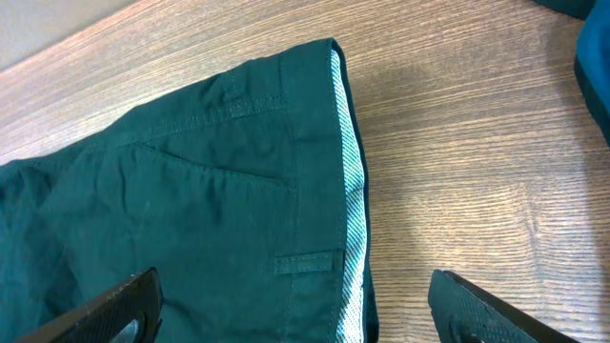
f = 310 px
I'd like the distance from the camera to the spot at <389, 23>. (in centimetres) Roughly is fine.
24 cm

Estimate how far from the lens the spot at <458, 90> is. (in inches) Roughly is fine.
8 in

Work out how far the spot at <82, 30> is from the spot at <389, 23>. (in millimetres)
412 mm

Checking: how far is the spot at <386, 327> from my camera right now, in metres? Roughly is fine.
0.20 m

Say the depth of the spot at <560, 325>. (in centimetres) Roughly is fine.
16 cm

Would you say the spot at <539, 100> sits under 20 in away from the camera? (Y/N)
Y

